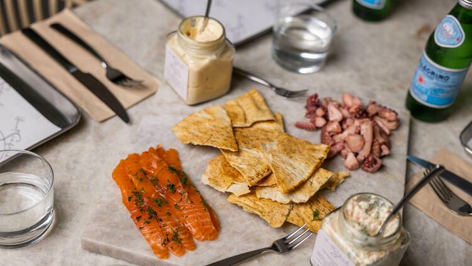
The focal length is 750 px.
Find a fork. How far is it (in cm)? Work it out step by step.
Position in the image: (104, 63)
Edges: (53, 23), (133, 86)
Span in pixels = √((133 − 53)² + (86 − 23)²) = 102 px
Real span ≈ 14.4 cm
Depth = focal length × real span ÷ span in pixels = 750 × 14.4 ÷ 102 = 105.9 cm
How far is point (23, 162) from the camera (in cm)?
89.3
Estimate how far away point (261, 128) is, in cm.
98.1
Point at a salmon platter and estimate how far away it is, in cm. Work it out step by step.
Position in the image: (164, 202)
Edges: (130, 154), (194, 248)
Span in pixels = √((194 − 130)² + (248 − 154)²) = 114 px
Real span ≈ 13.3 cm
Depth = focal length × real span ÷ span in pixels = 750 × 13.3 ÷ 114 = 87.5 cm
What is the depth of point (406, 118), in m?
1.04
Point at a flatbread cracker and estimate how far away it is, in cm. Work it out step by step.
Position in the image: (297, 192)
Edges: (258, 197), (332, 174)
Span in pixels = √((332 − 258)² + (197 − 174)²) = 77 px
Real span ≈ 9.2 cm
Depth = focal length × real span ÷ span in pixels = 750 × 9.2 ÷ 77 = 89.6 cm
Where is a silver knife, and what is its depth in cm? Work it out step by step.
Position in the image: (79, 75)
Edges: (24, 29), (128, 117)
Span in pixels = √((128 − 24)² + (117 − 29)²) = 136 px
Real span ≈ 18.9 cm
Depth = focal length × real span ÷ span in pixels = 750 × 18.9 ÷ 136 = 104.2 cm
